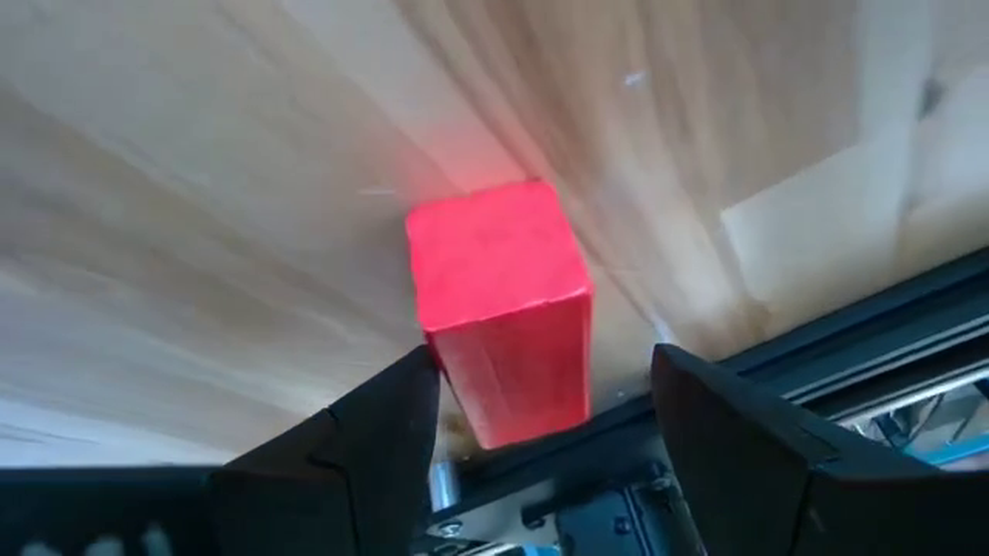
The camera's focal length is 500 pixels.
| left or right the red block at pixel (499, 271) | left |
